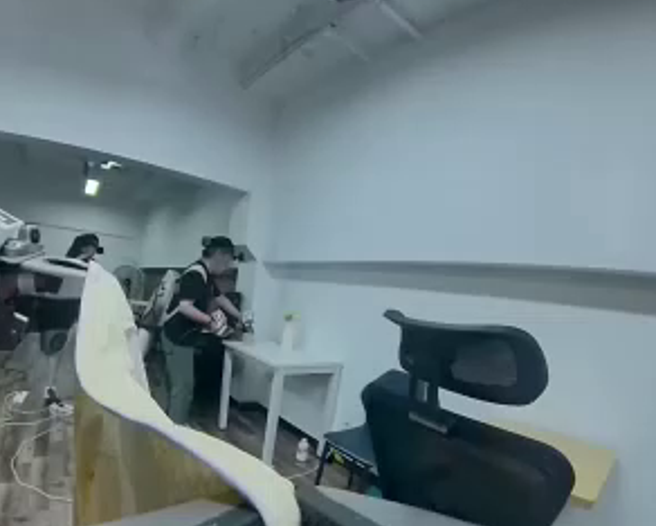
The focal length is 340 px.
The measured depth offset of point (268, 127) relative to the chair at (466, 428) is 2.93 m.
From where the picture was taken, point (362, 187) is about 2.48 m away.
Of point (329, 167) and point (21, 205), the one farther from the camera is point (21, 205).
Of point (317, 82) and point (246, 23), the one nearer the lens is point (246, 23).
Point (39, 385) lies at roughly 2.72 m from the camera.
